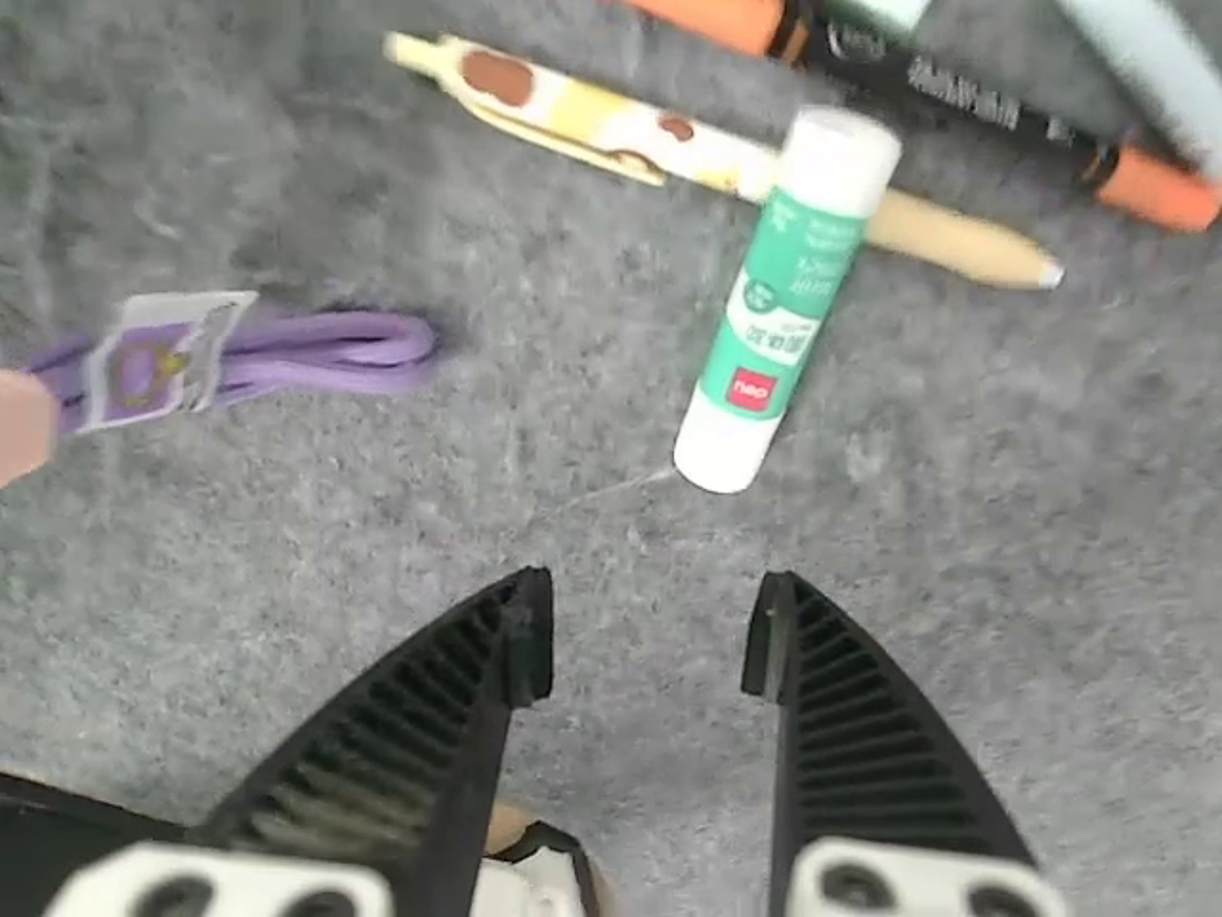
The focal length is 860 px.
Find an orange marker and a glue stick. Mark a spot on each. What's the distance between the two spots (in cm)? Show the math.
Orange marker: pixel (1121, 176), depth ≈ 17.9 cm
Glue stick: pixel (837, 157), depth ≈ 16.0 cm
Difference in the image plane ≈ 6.4 cm
Depth difference = 17.9 - 16.0 = 1.9 cm
Distance = √(difference in the image plane² + depth difference²) = √(6.4² + 1.9²) = 6.7 cm
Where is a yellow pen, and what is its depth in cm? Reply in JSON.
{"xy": [548, 109], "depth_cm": 17.5}
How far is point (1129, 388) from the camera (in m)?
0.203
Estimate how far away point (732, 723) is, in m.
0.247
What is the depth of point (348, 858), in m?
0.079
